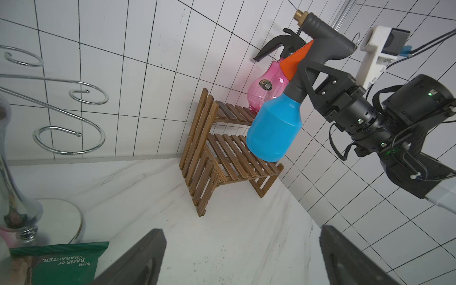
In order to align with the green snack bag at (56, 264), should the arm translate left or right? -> Left.
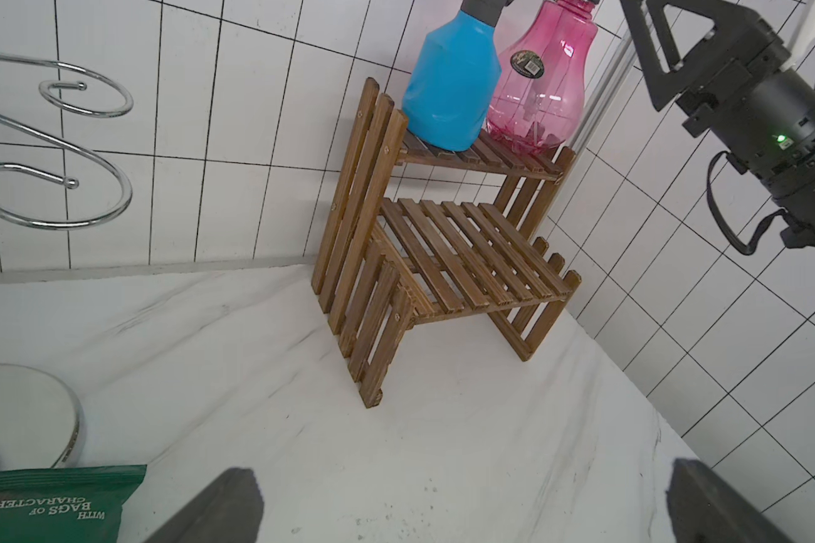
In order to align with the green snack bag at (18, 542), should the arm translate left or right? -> Left.
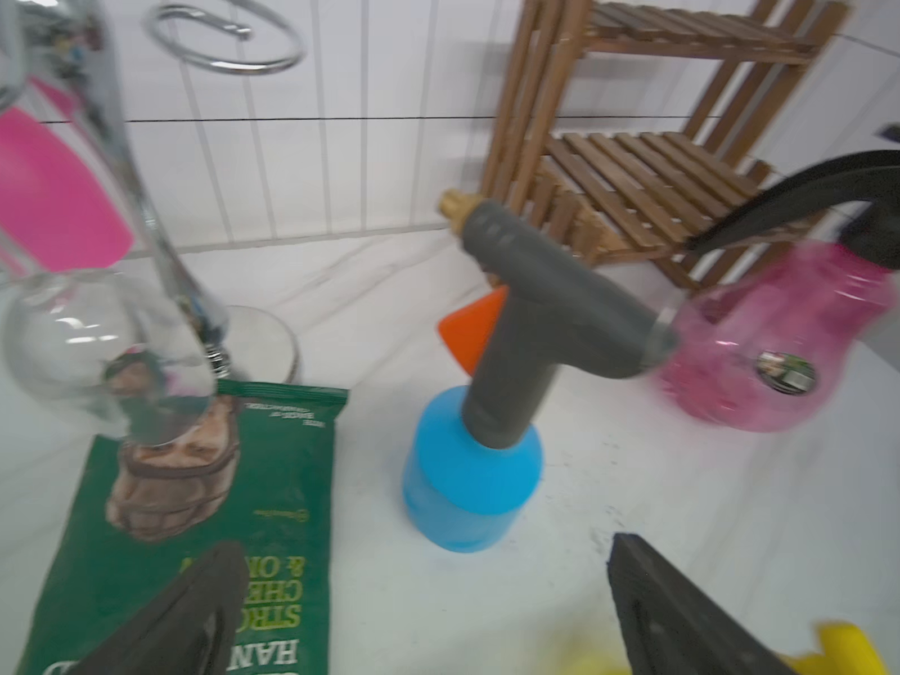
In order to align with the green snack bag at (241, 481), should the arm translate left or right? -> Left.
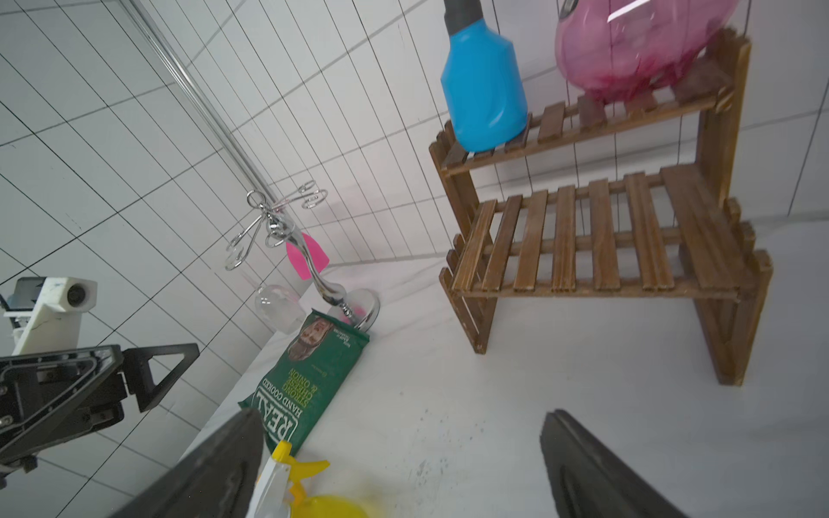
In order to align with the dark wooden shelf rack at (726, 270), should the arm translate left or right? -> Right.
